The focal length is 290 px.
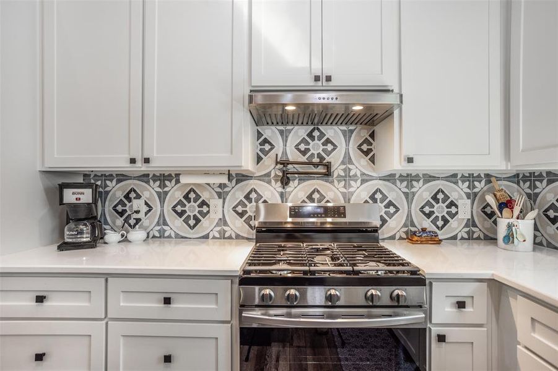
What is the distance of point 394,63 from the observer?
1.56m

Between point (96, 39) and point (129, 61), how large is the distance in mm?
229

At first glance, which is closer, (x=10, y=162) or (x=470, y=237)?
(x=10, y=162)

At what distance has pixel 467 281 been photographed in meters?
1.23

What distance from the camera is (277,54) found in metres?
1.58

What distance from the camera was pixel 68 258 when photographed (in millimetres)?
1430

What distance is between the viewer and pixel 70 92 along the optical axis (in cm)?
163

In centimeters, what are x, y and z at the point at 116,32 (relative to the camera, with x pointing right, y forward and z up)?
(-90, 161, 85)

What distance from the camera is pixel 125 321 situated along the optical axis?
1279 mm

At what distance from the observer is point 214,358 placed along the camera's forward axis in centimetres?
126

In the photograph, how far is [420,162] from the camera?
155 centimetres

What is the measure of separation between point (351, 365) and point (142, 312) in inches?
36.1

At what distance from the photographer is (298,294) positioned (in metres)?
1.19

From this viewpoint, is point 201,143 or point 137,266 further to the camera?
point 201,143

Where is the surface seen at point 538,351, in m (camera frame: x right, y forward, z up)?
(0.92, 1.03, -0.59)

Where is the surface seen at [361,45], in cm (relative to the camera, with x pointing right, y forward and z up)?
(45, 157, 76)

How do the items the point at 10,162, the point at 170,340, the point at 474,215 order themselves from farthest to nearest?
the point at 474,215
the point at 10,162
the point at 170,340

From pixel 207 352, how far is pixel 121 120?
128 centimetres

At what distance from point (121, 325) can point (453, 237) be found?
1.96 m

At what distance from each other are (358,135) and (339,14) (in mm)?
715

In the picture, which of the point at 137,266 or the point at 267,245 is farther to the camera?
the point at 267,245

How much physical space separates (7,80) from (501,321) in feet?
8.59

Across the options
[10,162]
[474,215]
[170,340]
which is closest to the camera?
[170,340]
